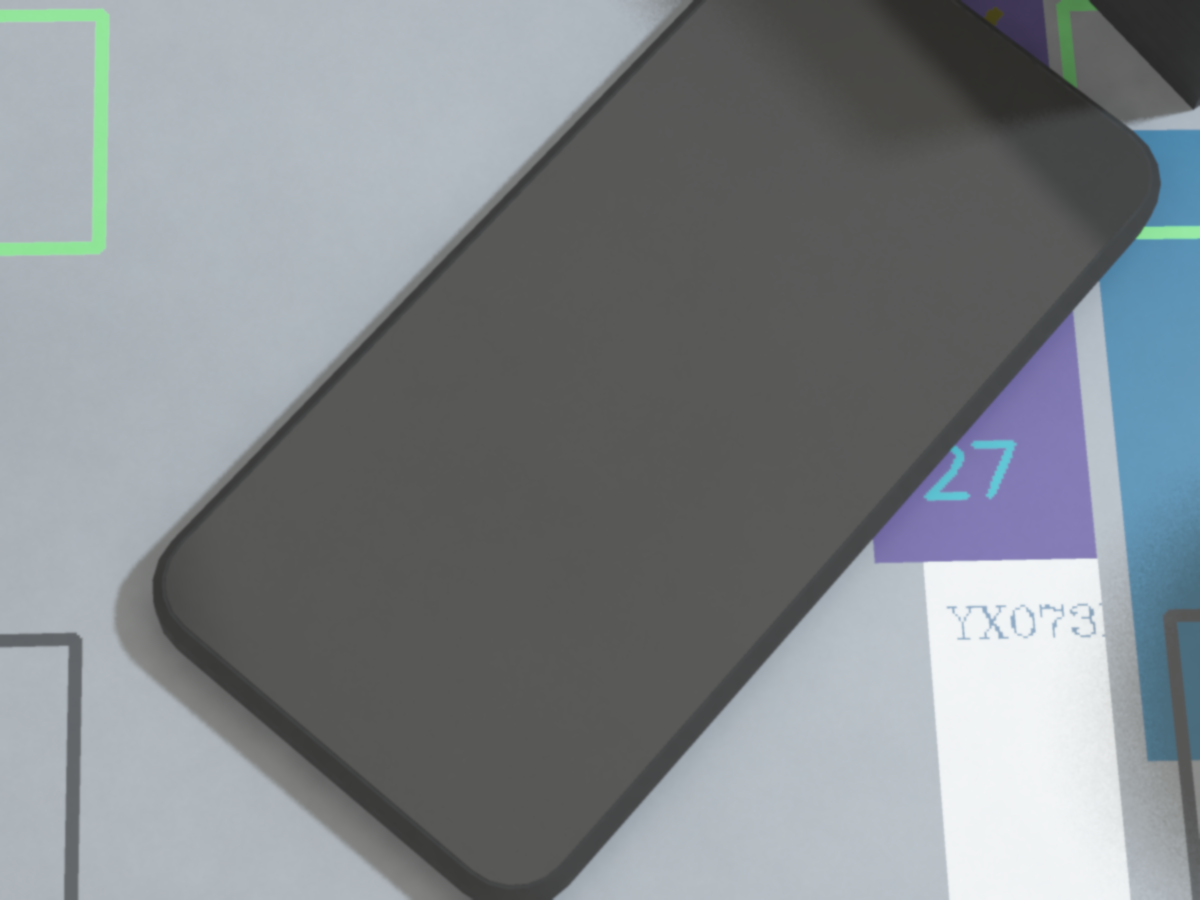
the spot at pixel 365,245 camera distance:
499 mm
the spot at pixel 1006,306 camera distance:
492 mm
the spot at pixel 667,383 camera distance:
485 mm
